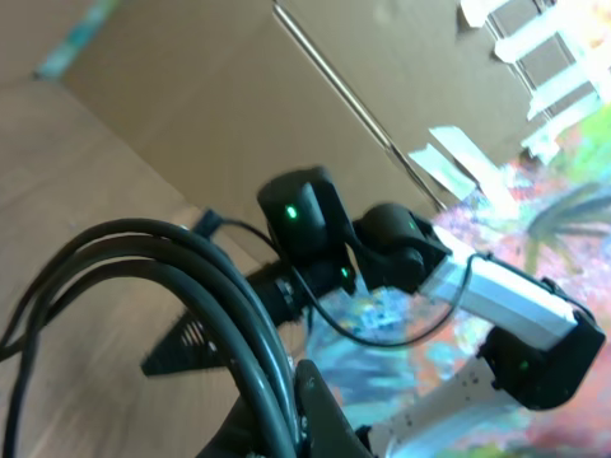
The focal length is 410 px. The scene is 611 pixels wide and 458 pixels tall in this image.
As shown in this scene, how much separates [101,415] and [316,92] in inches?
28.45

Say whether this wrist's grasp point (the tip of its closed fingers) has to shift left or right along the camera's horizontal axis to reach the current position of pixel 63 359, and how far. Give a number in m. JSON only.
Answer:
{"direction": "left", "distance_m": 0.280}

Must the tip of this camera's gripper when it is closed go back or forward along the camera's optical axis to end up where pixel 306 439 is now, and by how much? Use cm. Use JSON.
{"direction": "back", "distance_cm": 3.5}

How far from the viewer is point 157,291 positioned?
68.1 cm

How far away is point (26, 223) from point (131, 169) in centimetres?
34.4

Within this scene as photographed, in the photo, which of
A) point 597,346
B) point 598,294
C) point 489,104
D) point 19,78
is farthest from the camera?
point 598,294

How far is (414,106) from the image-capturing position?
36.11 inches

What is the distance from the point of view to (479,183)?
3.296 ft

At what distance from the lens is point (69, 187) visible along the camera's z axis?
0.677 m

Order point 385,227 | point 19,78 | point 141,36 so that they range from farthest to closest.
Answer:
point 141,36, point 19,78, point 385,227

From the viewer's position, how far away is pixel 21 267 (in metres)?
0.506

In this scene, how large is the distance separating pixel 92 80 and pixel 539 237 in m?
1.146

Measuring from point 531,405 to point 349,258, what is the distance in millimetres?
275

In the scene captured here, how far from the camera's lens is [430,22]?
0.846 metres

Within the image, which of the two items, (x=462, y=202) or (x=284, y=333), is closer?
(x=284, y=333)

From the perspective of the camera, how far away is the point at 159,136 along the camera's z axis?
940 mm

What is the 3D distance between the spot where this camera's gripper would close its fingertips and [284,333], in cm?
88.0

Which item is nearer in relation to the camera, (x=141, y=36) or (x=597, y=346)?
(x=597, y=346)

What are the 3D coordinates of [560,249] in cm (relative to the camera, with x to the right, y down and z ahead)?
(67.4, 5.5, 110.6)

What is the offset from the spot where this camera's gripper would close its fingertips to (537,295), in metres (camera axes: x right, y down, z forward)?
(0.247, 0.036, 0.342)

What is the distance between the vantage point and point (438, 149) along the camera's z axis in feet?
3.160

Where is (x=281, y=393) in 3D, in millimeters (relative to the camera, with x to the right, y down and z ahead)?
(-4, 28, 71)

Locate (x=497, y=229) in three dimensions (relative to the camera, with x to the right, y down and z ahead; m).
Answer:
(0.491, 0.002, 1.073)

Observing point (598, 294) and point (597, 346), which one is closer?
point (597, 346)

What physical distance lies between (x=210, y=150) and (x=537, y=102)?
0.741m

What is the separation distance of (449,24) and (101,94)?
2.488 feet

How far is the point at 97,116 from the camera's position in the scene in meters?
0.910
